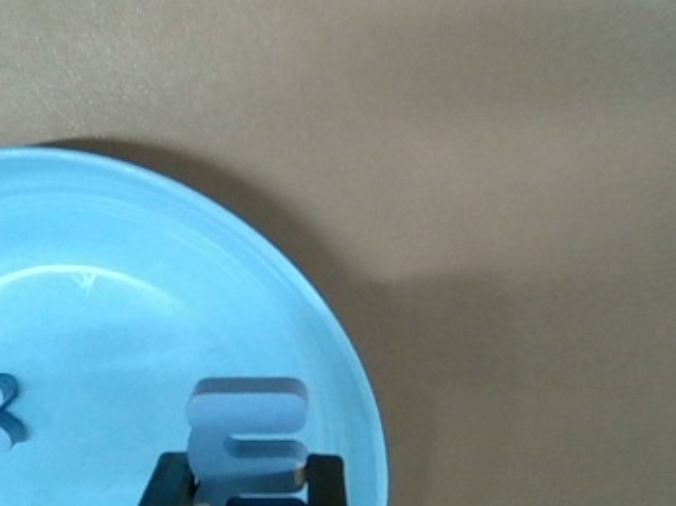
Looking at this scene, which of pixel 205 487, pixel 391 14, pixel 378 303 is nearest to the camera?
pixel 205 487

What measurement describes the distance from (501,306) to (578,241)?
30mm

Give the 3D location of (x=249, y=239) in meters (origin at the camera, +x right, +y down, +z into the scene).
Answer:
(-0.024, -0.004, 0.199)

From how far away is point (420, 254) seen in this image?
22.9 centimetres

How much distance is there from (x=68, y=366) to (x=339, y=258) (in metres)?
0.095

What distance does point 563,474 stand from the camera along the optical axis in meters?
0.246

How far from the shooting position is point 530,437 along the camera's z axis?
9.56 inches

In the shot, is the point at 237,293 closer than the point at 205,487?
No

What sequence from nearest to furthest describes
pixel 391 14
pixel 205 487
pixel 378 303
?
pixel 205 487 < pixel 391 14 < pixel 378 303

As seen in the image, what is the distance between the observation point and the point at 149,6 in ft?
0.701

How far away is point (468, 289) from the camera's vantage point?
0.231m

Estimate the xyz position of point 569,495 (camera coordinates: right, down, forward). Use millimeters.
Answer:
(75, 79, 248)

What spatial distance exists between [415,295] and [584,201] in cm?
5.7

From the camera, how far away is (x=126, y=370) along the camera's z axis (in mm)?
236

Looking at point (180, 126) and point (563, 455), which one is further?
point (563, 455)

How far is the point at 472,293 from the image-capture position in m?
0.232

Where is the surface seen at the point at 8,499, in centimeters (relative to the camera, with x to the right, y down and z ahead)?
(-11.3, 8.5, 25.0)

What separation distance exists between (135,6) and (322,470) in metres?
0.143

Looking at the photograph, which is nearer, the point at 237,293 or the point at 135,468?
the point at 237,293

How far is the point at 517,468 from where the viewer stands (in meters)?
0.246

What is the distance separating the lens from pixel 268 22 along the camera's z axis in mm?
214
